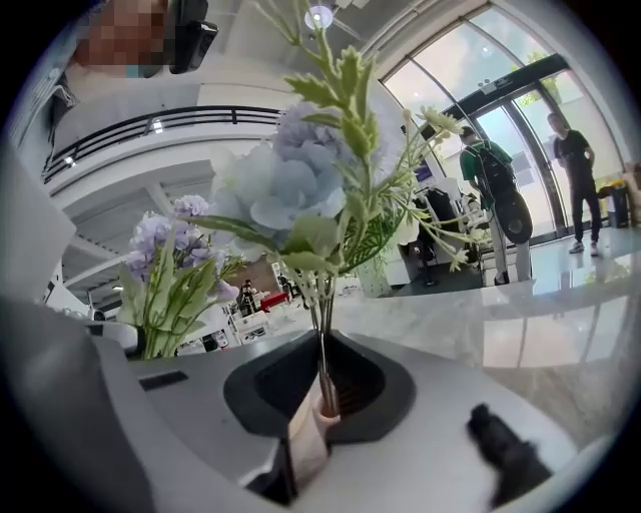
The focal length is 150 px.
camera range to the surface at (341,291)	4.78 metres.
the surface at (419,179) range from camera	2.41 metres.
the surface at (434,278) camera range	2.32 metres.
